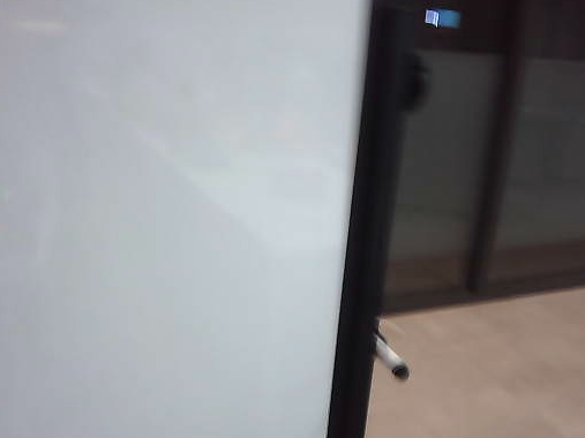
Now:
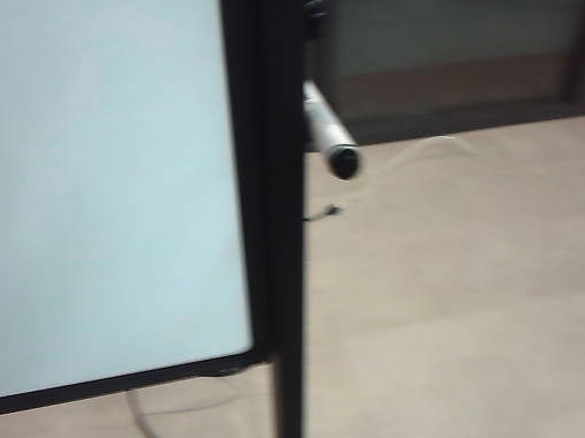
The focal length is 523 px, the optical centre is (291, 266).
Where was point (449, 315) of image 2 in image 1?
out of view
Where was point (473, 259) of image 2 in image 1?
[417, 429]
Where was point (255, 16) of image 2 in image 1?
[350, 305]
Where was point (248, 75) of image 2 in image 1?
[343, 330]
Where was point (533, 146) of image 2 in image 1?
[448, 328]
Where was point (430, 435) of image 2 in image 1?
out of view
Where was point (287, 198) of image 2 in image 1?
[357, 391]
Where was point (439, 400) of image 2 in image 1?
out of view
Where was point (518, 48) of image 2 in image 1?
[426, 253]
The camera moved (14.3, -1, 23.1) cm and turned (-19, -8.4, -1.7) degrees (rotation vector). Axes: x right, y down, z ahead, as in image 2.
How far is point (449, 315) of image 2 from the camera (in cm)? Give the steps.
In image 1: out of view, so can't triangulate
Depth ≈ 138.8 cm
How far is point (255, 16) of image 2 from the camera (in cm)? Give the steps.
In image 1: (350, 305)
Lens distortion: small
Without the rotation = (350, 305) rotated by (19, 8.4, 1.7) degrees = (435, 130)
Parallax in x = 435 − 255 = 180 px
Pixels from centre = 435 − 291 = 144 px
Depth = (focal length × move right − pixels from centre × move ahead) ÷ parallax = (523 × 14.3 − 144 × 23.1) ÷ 180 = (7478.9 − 3326.4) ÷ 180 = 4152.5 ÷ 180 = 23.1 cm
